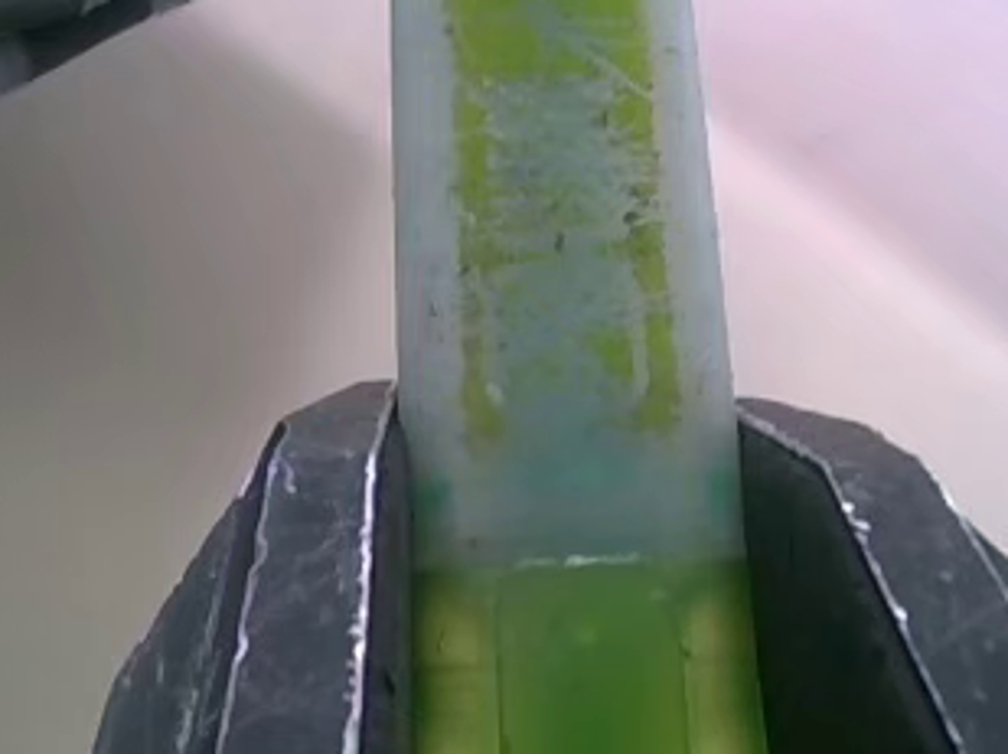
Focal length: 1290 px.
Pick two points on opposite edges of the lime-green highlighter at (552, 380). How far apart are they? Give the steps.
Actual size ≈ 2.3 cm
Edges: (398, 385), (728, 375)
Apparent size = sqrt((728 - 398)^2 + (385 - 375)^2) = 330 px
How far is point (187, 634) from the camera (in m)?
0.066
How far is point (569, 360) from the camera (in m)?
0.088
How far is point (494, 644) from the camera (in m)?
0.083
